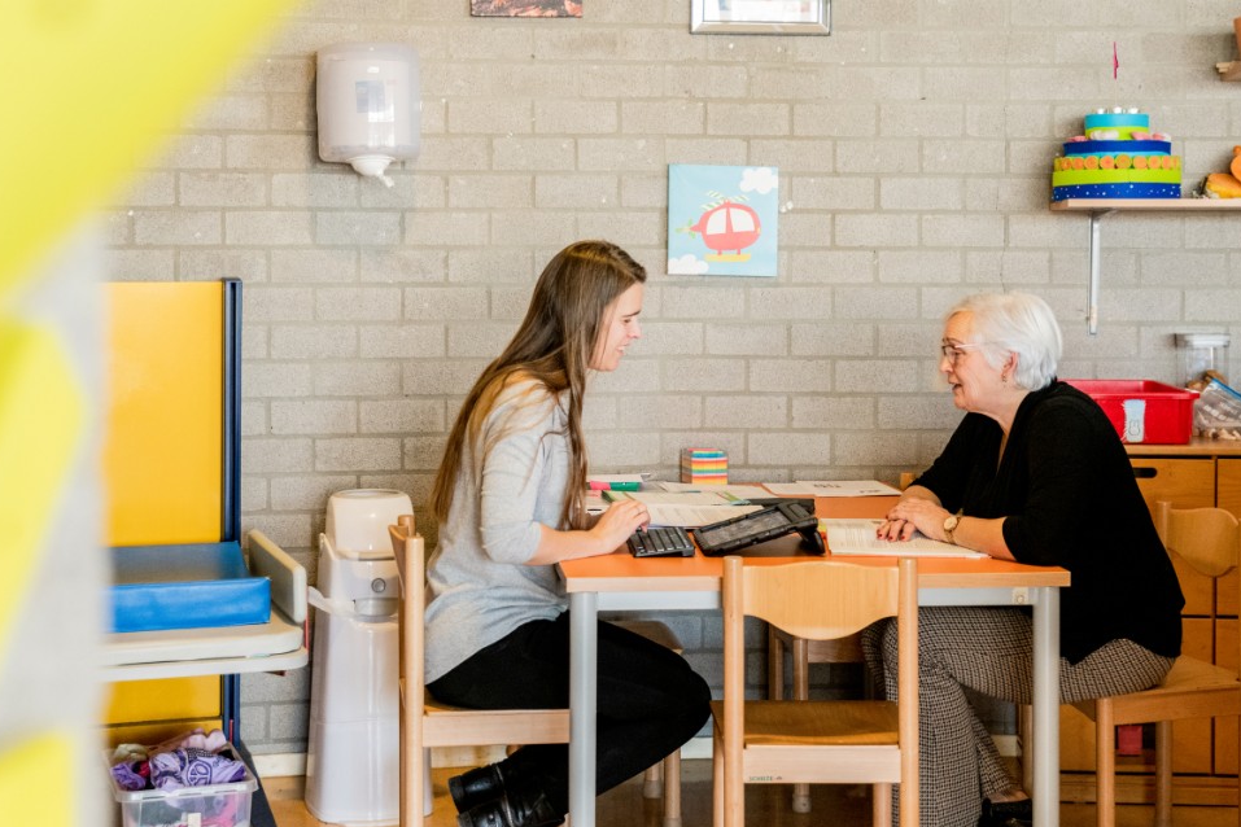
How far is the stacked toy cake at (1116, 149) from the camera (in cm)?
448.8
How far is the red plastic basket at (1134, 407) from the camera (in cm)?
434.8
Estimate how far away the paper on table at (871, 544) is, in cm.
342.0
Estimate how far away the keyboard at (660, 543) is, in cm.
327.5
